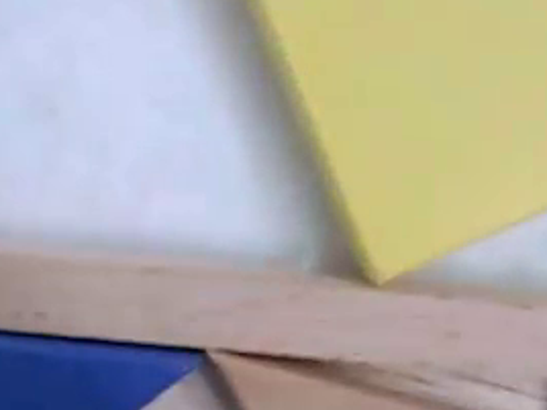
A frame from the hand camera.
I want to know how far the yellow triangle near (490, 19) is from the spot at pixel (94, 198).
1.9 inches or so.
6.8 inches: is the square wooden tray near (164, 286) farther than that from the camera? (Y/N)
N
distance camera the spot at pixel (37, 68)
Depth: 4.2 inches.
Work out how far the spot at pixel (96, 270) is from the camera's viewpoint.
It's roughly 4.2 inches from the lens.
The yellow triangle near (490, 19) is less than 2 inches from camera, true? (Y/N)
N
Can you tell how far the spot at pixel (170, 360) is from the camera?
Close to 4.3 inches.
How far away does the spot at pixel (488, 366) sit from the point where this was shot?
Estimated at 4.6 inches.
